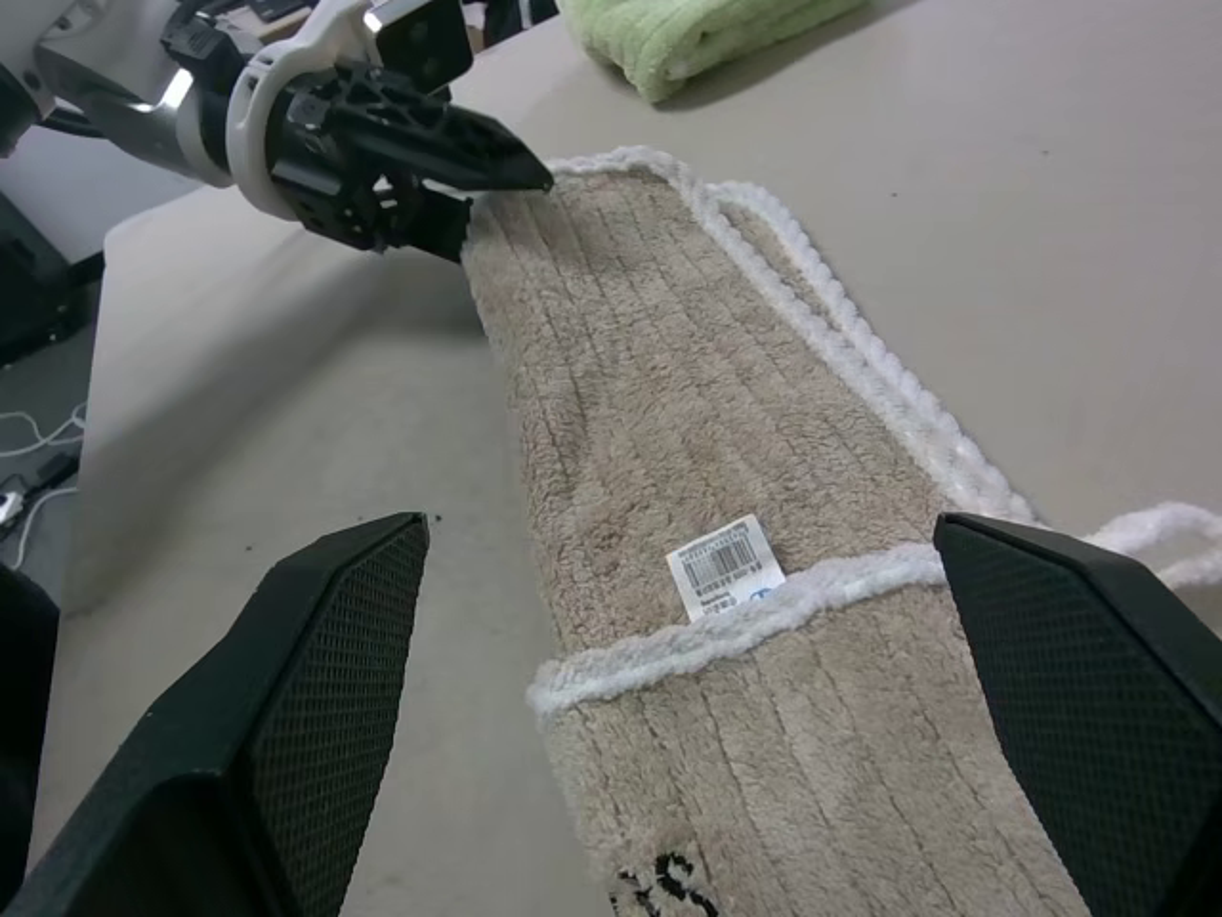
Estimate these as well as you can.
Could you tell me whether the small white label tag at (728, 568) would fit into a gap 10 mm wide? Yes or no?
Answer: No
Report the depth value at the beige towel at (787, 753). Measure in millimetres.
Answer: 154 mm
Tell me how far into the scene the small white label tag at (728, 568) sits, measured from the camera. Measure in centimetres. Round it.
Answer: 19 cm
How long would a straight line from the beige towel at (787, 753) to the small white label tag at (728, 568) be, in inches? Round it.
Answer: 2 in
